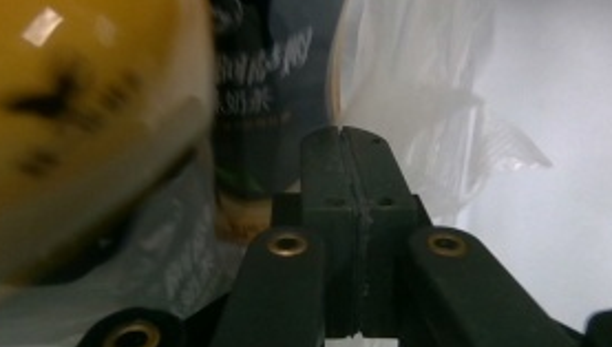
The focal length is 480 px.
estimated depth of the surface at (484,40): 22 centimeters
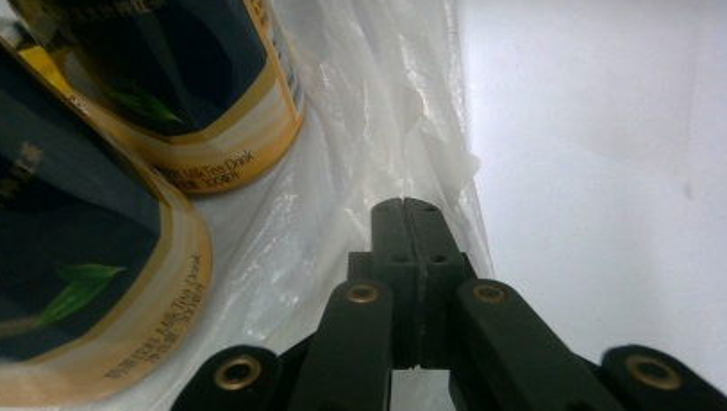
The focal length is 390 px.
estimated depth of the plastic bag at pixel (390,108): 13 centimeters
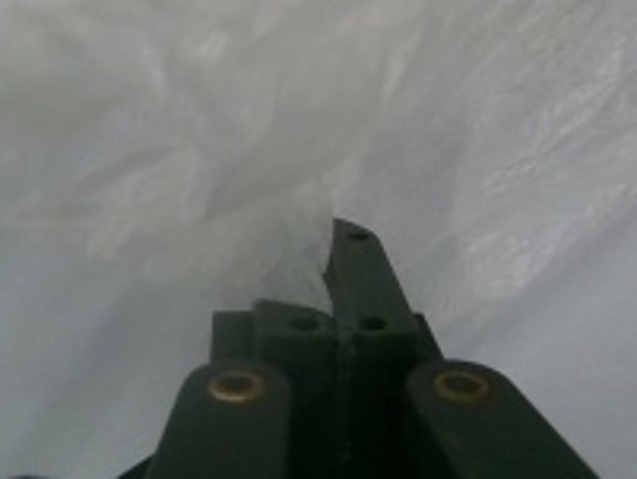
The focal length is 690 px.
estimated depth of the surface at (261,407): 7 centimeters
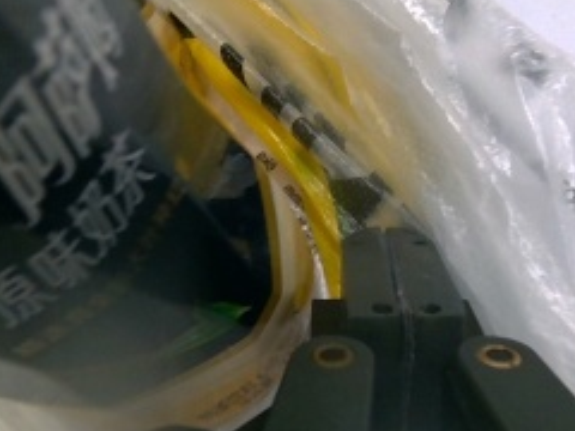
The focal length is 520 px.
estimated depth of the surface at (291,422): 6 centimeters
